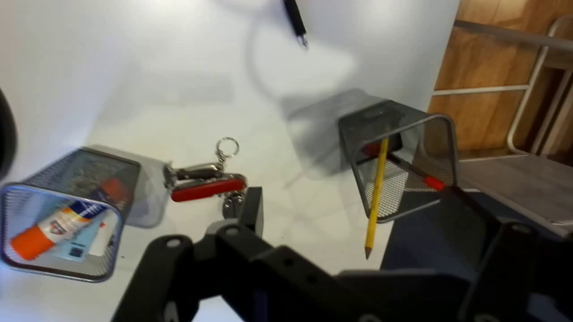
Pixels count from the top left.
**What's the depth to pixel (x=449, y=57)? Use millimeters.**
1141

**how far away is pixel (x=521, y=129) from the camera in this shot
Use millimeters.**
1272

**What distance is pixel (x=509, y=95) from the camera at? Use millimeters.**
1222

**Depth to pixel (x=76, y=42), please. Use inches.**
13.0

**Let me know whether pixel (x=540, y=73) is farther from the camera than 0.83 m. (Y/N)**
Y

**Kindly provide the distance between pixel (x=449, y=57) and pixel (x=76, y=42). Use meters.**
1.144

